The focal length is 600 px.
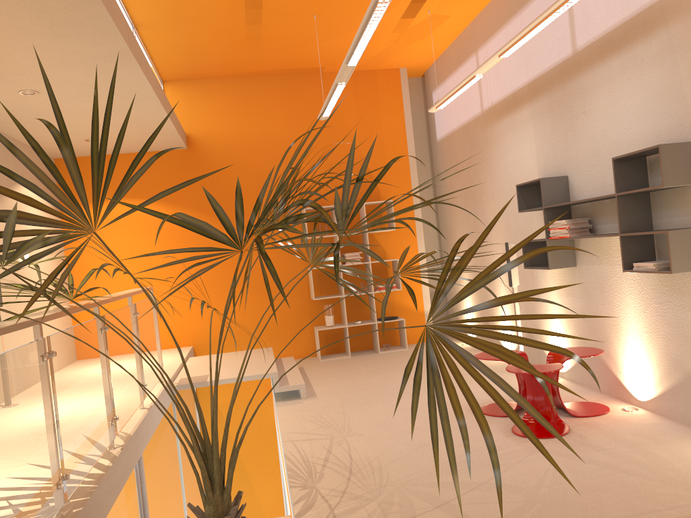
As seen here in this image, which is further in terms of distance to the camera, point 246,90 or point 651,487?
point 246,90

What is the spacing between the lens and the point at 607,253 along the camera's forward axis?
4694 millimetres

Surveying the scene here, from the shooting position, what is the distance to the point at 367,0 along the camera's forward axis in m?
5.94

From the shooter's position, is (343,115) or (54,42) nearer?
(54,42)

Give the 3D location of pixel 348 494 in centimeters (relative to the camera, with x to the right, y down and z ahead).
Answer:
(2, 136, 345)

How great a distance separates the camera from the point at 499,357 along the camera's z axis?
1915 mm

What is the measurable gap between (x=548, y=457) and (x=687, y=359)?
2.83 m

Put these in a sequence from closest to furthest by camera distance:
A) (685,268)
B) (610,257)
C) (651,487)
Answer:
(651,487) < (685,268) < (610,257)

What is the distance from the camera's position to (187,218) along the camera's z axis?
169cm

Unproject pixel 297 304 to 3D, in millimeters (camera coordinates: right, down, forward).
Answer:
(-645, 618, 8115)

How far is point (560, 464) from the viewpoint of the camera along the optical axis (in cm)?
357

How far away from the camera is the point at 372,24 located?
12.5 ft

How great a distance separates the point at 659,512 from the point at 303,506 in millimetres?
1815

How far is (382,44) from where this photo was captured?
7.28 m

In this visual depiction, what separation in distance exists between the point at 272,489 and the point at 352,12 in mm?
6053

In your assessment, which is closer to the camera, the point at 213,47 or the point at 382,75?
the point at 213,47

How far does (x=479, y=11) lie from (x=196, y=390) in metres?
5.78

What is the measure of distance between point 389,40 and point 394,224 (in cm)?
230

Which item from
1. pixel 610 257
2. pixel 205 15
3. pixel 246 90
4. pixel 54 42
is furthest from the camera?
pixel 246 90

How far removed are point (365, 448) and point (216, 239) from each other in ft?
8.78

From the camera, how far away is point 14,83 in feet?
15.2

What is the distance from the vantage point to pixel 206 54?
7000 mm

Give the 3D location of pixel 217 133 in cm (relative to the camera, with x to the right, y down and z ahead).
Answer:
(-170, -166, 796)
